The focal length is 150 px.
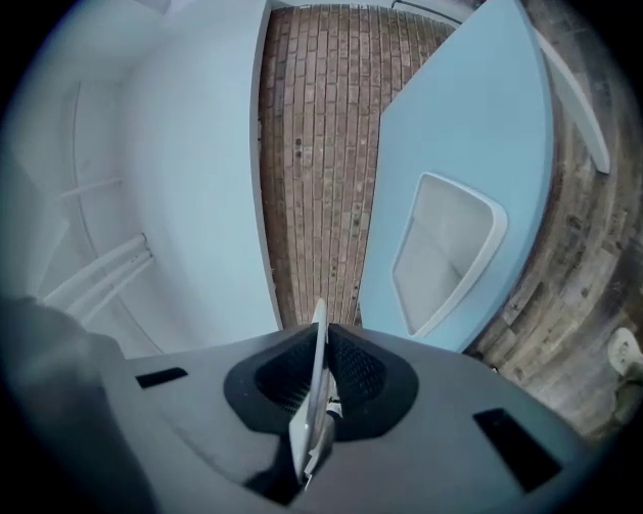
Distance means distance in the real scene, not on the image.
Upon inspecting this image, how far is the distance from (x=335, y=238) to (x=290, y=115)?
82.6cm

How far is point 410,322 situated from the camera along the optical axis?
341 millimetres

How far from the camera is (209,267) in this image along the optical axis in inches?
44.38

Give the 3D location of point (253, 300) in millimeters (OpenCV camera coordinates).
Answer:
(-587, 379, 1242)

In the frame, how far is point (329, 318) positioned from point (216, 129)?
1.71 meters

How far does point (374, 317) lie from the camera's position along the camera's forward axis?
0.75 m

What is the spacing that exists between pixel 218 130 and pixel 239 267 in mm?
920

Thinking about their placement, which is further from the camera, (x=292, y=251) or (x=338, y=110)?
(x=292, y=251)

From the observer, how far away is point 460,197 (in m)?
0.20

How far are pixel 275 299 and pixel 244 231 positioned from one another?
2.152 ft

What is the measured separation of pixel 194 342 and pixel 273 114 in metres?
3.04

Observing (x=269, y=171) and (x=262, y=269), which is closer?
(x=269, y=171)

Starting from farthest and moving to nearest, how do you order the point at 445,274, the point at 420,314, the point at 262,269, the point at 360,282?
the point at 360,282 > the point at 262,269 > the point at 420,314 > the point at 445,274

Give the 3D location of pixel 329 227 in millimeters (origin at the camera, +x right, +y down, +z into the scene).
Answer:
(54, -197, 1009)

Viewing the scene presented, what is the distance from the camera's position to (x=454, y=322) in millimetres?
218

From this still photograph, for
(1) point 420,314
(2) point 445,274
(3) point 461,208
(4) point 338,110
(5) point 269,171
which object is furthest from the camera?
(5) point 269,171

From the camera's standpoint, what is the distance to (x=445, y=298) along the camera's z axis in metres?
0.23

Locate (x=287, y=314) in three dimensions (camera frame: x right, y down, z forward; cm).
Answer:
(-33.6, 57.2, 147.6)

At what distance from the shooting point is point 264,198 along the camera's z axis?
958 millimetres

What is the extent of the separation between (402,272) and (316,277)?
0.85 metres

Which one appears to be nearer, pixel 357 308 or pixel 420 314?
pixel 420 314

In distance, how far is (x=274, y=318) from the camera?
1.32 metres

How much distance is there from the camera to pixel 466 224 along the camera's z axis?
186mm
